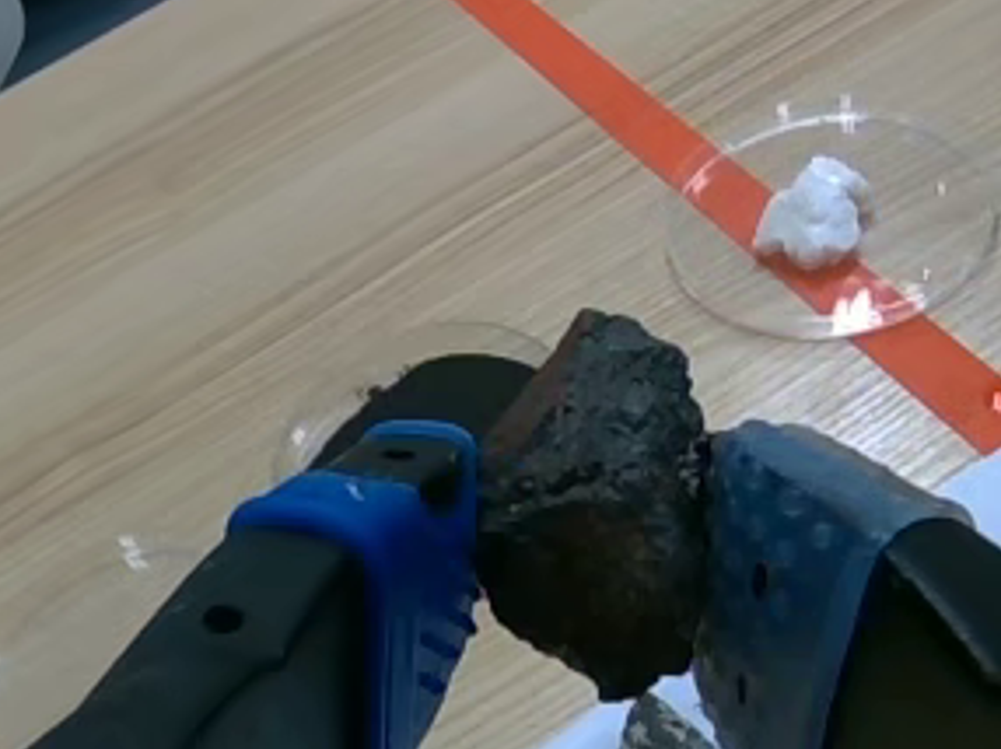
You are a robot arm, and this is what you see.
Measured side to side, is the rough brown mineral chunk at (596,463) larger than 1 cm?
A. No B. Yes
B. Yes
Along whichever side is longest, how long is the rough brown mineral chunk at (596,463)?
A. 0.9 cm B. 3.4 cm C. 6.9 cm D. 1.7 cm
B. 3.4 cm
